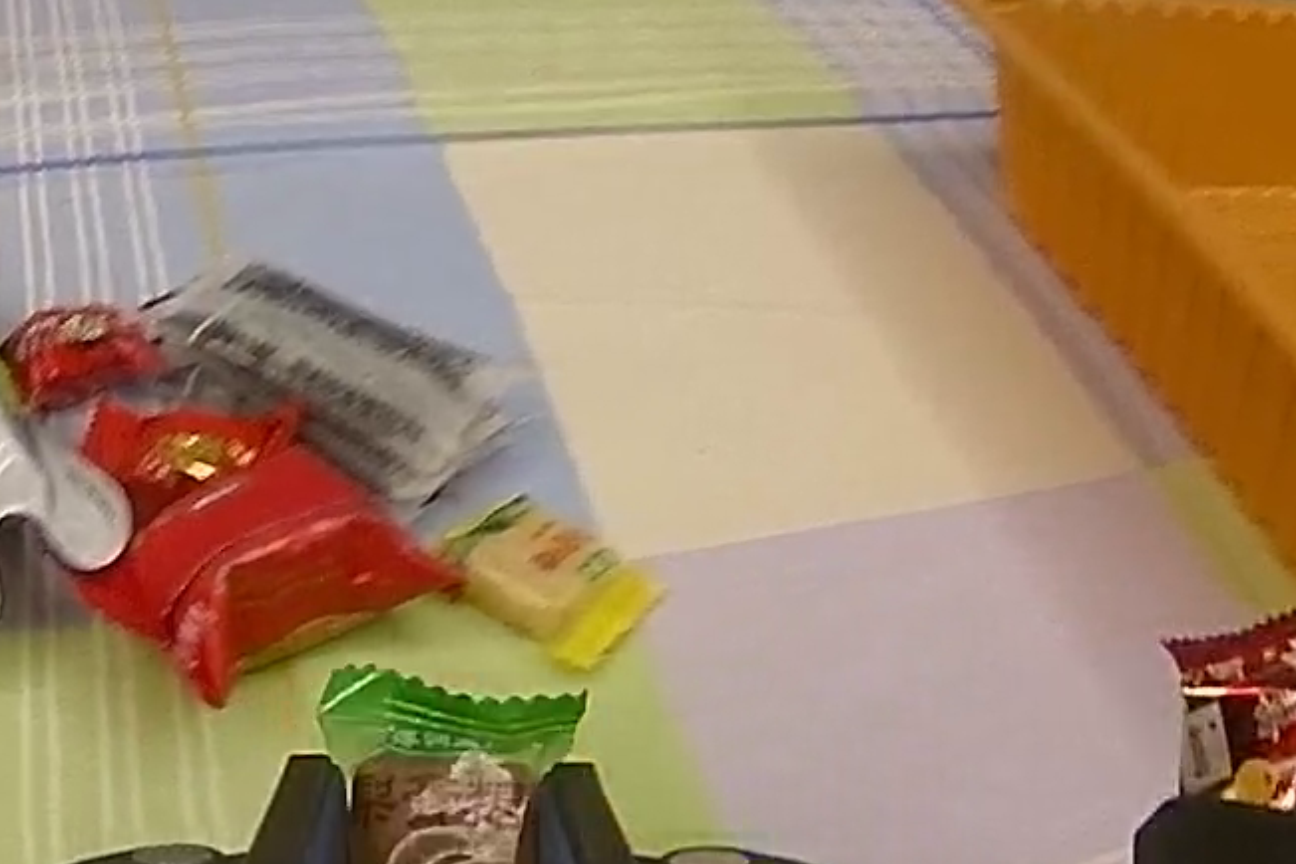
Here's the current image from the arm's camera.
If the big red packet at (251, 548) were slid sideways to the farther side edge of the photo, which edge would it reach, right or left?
right
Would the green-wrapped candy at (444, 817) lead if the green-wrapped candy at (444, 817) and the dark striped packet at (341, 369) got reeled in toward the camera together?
yes
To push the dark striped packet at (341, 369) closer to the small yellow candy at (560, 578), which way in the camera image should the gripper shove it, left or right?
right
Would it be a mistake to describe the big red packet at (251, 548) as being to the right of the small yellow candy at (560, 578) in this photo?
yes
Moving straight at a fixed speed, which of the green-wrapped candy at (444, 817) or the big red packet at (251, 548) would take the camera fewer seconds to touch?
the green-wrapped candy
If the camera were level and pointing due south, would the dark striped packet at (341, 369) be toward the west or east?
east
